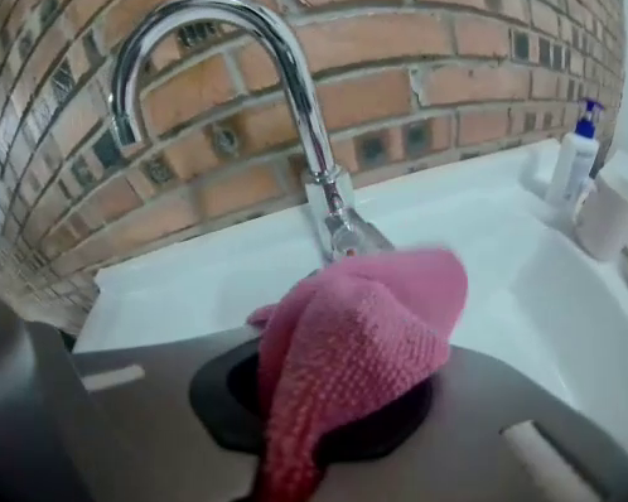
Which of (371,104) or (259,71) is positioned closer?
(259,71)

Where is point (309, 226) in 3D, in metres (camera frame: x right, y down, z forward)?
(-0.005, -0.030, 0.230)

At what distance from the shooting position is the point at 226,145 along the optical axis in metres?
0.18

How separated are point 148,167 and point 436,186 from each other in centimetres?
36.8

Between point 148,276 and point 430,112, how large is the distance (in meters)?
0.47

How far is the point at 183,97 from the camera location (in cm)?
13.1

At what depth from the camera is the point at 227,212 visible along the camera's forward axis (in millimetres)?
238

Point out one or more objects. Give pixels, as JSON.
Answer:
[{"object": "bottle", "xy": [576, 153]}, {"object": "pink cloth", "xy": [354, 341]}]

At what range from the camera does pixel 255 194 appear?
0.23 meters

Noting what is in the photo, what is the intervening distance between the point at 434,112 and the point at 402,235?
0.16m

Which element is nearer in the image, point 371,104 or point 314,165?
point 314,165

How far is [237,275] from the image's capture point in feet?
0.74

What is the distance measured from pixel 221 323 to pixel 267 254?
9.9cm

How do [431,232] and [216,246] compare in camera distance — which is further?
[216,246]

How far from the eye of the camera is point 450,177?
21.4 cm

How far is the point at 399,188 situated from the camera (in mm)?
225

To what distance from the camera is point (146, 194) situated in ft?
0.65

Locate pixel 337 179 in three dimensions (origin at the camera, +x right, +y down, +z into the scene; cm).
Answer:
(1.9, -5.8, 14.6)
